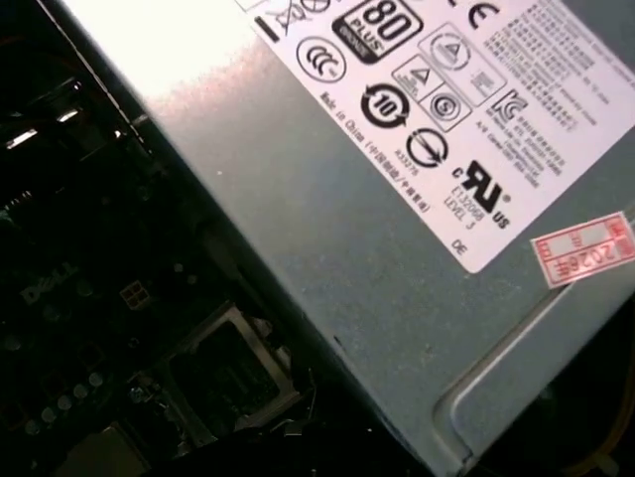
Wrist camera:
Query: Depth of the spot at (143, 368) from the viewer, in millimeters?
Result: Somewhere near 173 mm.
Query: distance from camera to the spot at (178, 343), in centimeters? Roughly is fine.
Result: About 18 cm.
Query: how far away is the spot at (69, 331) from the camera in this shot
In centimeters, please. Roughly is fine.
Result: I'd say 17 cm.
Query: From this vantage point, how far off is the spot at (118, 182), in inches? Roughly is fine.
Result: The spot at (118, 182) sits about 7 in away.
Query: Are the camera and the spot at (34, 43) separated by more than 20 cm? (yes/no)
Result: no
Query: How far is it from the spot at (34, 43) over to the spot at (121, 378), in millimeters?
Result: approx 130 mm
